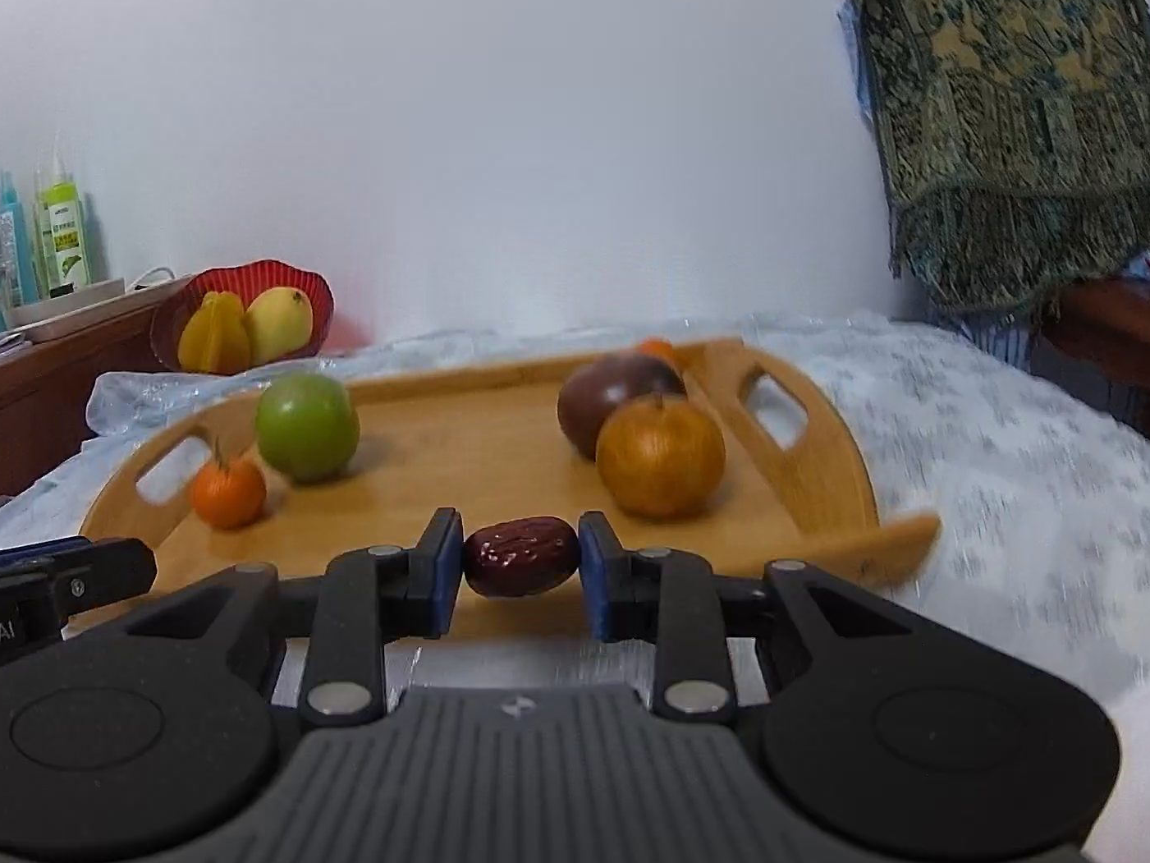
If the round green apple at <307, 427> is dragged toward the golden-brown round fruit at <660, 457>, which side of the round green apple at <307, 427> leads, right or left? right
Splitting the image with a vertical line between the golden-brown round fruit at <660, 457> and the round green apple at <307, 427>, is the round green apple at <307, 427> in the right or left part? left
